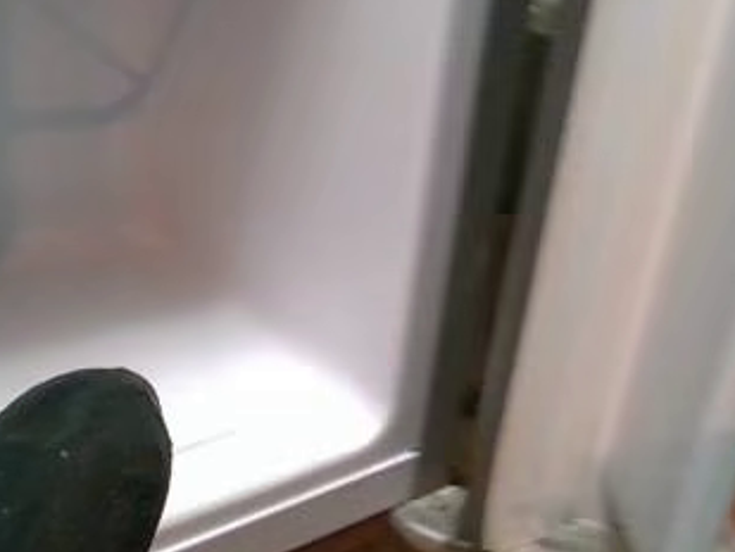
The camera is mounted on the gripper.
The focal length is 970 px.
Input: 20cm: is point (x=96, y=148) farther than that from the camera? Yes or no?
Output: Yes
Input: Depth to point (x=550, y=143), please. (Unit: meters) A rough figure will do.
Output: 0.28m
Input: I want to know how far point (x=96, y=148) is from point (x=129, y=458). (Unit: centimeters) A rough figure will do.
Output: 39cm
